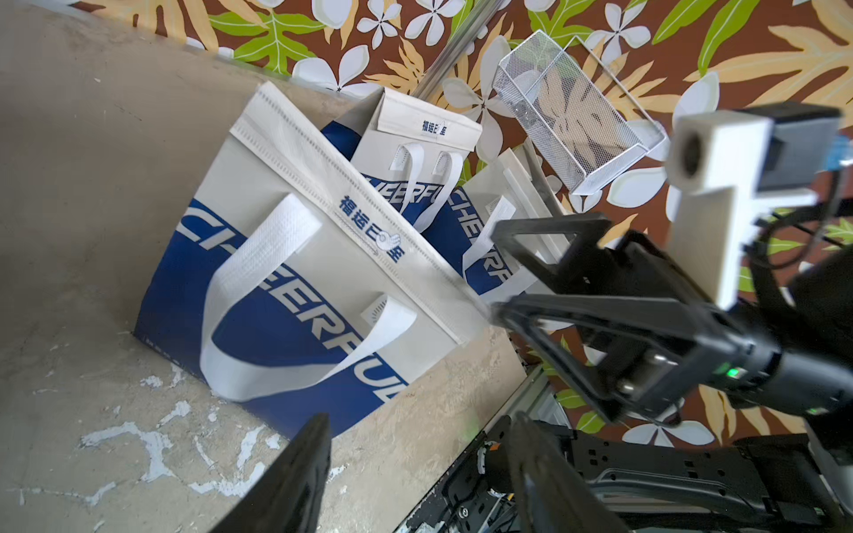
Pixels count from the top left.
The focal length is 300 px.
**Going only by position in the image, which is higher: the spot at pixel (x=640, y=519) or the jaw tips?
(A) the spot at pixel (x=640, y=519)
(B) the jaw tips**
(B) the jaw tips

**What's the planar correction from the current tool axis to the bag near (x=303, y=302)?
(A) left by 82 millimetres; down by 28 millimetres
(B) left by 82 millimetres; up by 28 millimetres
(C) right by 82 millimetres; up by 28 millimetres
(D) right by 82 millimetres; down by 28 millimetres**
(A) left by 82 millimetres; down by 28 millimetres

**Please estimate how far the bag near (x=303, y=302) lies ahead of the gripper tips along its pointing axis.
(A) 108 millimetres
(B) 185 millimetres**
(A) 108 millimetres

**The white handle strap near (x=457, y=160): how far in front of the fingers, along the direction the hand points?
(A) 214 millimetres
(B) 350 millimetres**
(B) 350 millimetres

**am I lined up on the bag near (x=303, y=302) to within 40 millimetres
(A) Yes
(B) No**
(B) No

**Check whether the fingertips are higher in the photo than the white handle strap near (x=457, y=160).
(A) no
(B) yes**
(A) no

